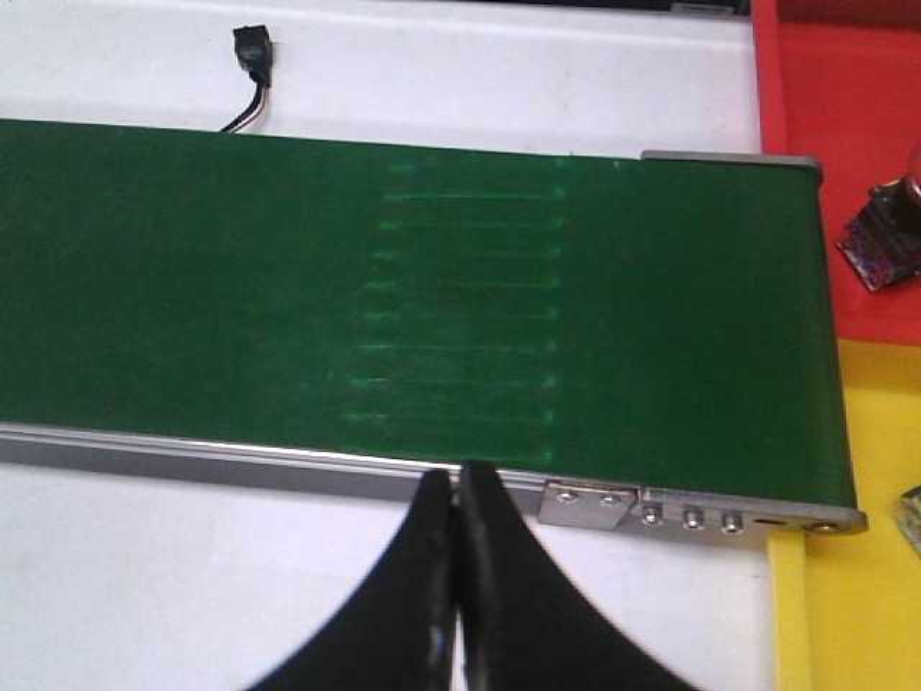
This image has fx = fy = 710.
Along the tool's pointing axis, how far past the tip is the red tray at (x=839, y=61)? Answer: 36.1 cm.
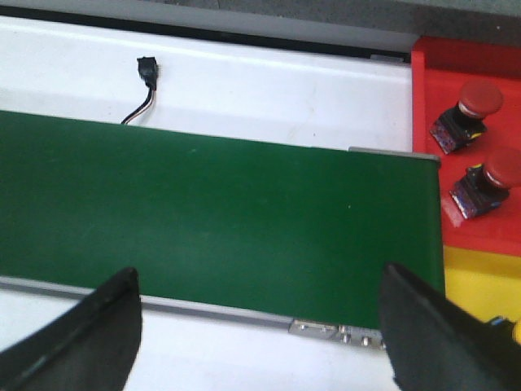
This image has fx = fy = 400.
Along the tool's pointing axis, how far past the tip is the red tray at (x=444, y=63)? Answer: 38.4 cm.
